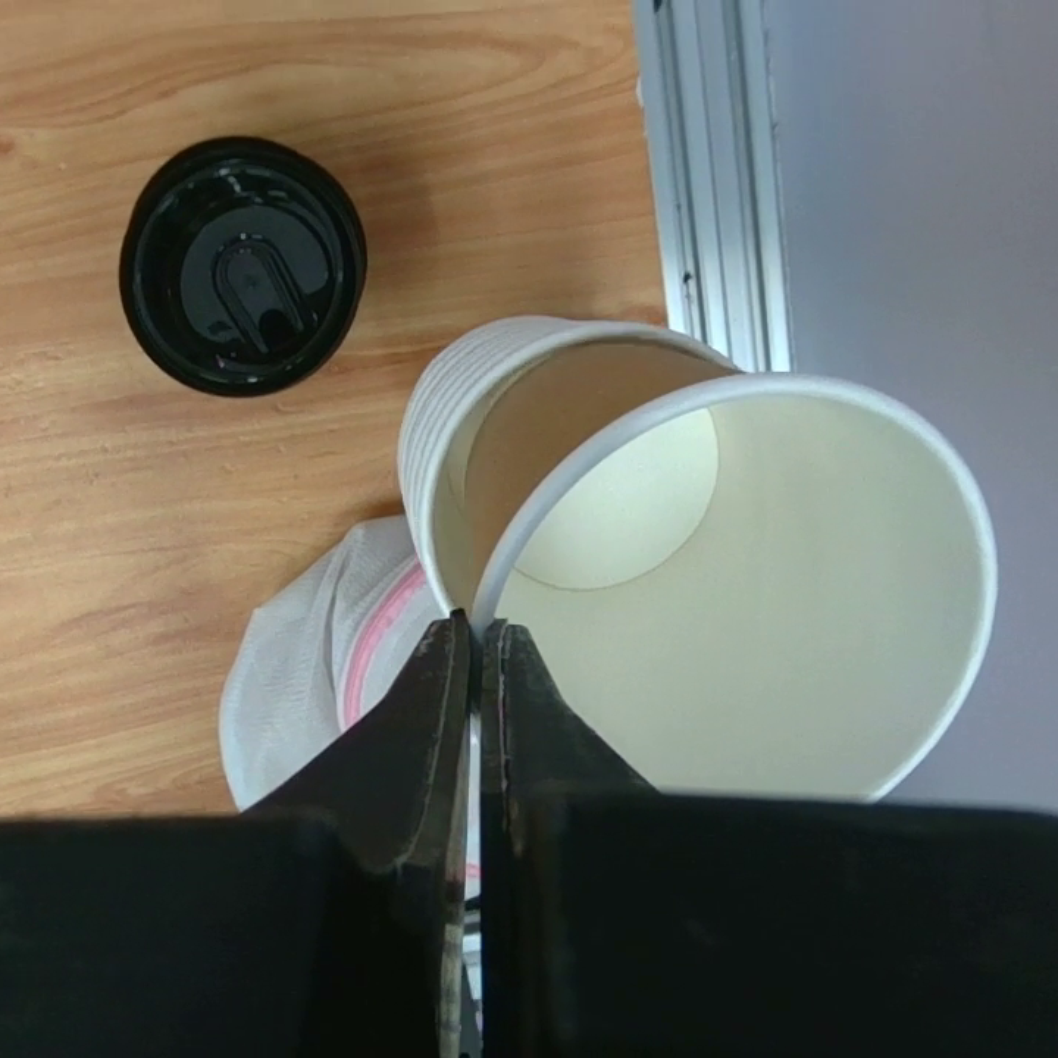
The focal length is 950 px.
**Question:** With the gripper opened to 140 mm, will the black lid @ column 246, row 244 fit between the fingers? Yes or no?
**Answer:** yes

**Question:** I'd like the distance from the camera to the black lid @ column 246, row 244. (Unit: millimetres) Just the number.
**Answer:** 362

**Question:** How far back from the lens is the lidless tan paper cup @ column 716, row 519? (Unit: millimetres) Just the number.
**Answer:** 209

